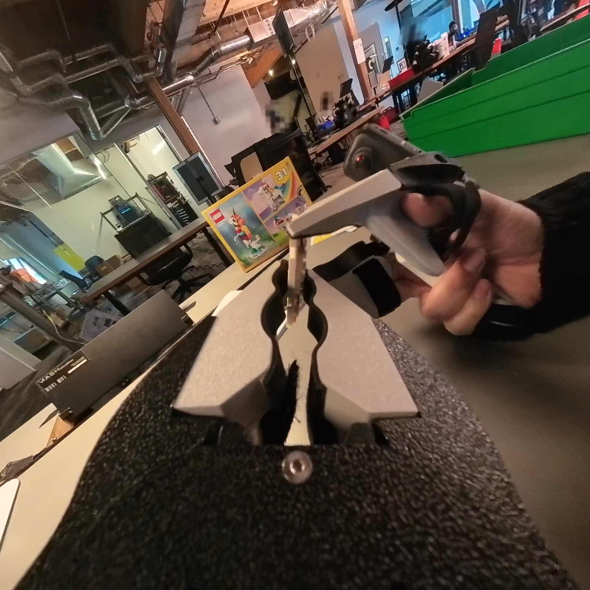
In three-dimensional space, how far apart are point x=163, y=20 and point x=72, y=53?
1.32 m

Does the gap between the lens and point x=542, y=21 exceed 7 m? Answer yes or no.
no

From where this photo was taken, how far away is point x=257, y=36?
4.91 m

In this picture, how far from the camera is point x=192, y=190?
1.95 m

